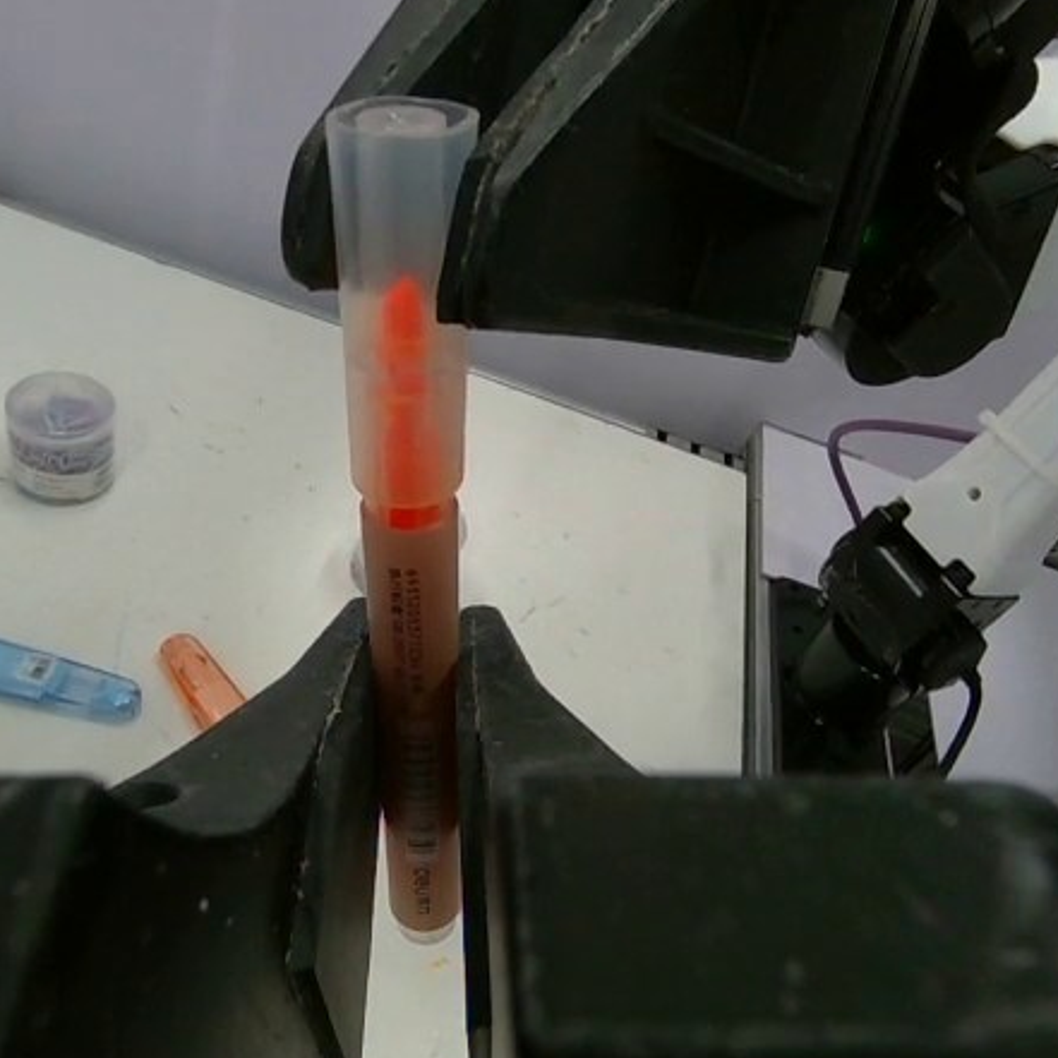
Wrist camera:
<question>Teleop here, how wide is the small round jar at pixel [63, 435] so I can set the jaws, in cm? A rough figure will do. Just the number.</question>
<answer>6</answer>
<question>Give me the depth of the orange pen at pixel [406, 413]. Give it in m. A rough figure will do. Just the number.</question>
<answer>0.09</answer>
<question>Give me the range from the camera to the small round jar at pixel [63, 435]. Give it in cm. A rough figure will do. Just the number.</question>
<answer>52</answer>
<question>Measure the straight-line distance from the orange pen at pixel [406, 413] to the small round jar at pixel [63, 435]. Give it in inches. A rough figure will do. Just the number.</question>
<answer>19</answer>
